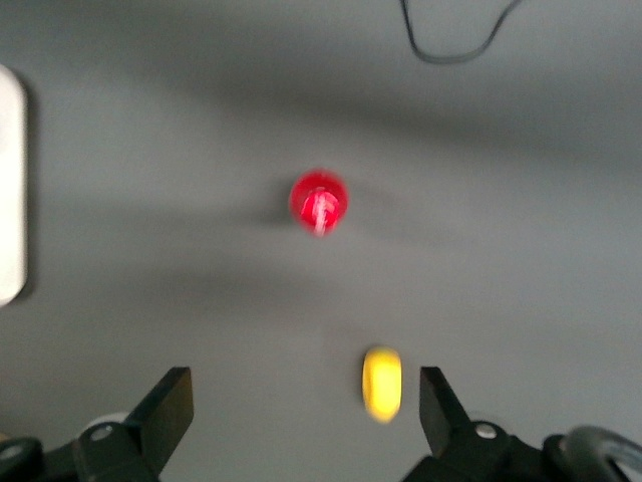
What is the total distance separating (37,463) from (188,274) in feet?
1.180

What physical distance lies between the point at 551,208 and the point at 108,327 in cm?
53.8

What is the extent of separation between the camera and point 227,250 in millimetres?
441

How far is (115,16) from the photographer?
39.0 centimetres

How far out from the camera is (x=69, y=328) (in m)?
0.451

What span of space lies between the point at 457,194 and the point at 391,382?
0.747 feet

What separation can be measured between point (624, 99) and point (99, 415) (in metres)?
0.719

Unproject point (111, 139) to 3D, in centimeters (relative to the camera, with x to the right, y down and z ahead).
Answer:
(-22.9, -11.0, 41.2)

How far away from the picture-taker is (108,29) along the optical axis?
39.2 cm

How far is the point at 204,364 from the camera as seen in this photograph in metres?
0.467

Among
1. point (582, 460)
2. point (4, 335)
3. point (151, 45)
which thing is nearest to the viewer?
point (582, 460)

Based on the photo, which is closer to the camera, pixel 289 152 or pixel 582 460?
pixel 582 460

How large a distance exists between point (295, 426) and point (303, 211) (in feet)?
1.062

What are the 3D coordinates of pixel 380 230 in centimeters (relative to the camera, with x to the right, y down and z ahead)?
(6.3, -1.3, 44.3)

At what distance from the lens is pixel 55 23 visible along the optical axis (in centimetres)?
38.9

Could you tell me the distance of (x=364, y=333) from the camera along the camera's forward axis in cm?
46.7

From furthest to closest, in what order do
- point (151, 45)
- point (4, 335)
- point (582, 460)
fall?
1. point (4, 335)
2. point (151, 45)
3. point (582, 460)

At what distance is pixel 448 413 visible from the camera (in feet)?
0.345

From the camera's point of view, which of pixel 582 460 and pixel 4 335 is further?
pixel 4 335

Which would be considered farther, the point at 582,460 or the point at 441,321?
the point at 441,321

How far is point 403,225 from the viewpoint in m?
0.443

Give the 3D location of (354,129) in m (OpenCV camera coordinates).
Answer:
(0.032, -0.122, 0.420)

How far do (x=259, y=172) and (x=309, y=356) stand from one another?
228mm
